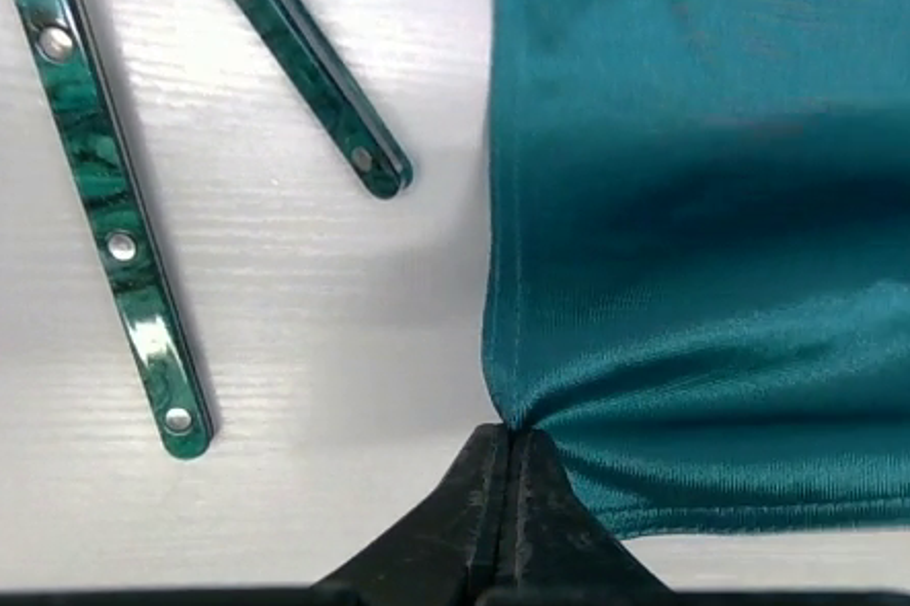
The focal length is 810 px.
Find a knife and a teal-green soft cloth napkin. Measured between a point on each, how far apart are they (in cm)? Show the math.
Knife: at (50, 5), depth ≈ 17.4 cm
Teal-green soft cloth napkin: at (843, 116), depth ≈ 21.2 cm
Offset in the image plane ≈ 18.8 cm
Depth offset = 21.2 - 17.4 = 3.8 cm
Total distance = √(offset in the image plane² + depth offset²) = √(18.8² + 3.8²) = 19.2 cm
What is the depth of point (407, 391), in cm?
22.1
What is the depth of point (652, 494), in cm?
23.6
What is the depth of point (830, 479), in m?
0.249
